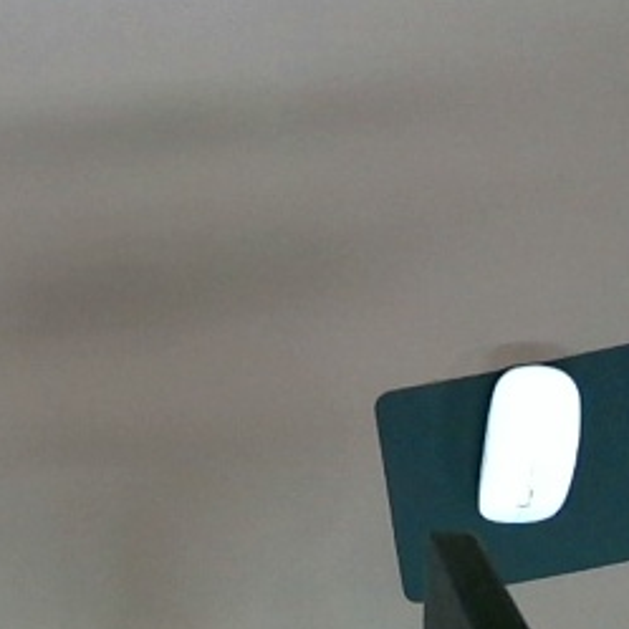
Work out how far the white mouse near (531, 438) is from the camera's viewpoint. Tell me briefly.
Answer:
The distance between the lens and the white mouse near (531, 438) is 0.615 m.
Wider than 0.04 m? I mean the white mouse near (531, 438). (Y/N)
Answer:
Y
